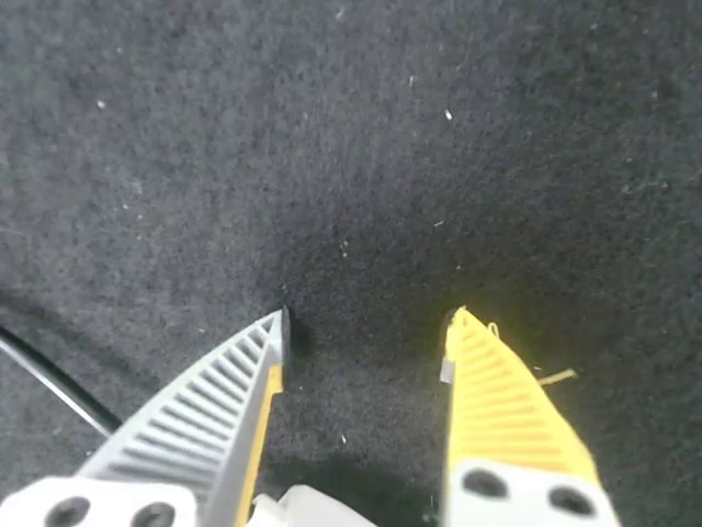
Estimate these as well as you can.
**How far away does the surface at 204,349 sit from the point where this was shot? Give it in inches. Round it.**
5 inches

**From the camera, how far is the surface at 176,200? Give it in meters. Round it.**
0.11 meters

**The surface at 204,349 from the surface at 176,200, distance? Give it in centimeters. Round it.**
4 centimeters

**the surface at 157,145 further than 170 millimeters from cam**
no

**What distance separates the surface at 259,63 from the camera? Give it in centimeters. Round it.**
10 centimeters

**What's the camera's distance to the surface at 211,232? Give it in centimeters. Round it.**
11 centimeters

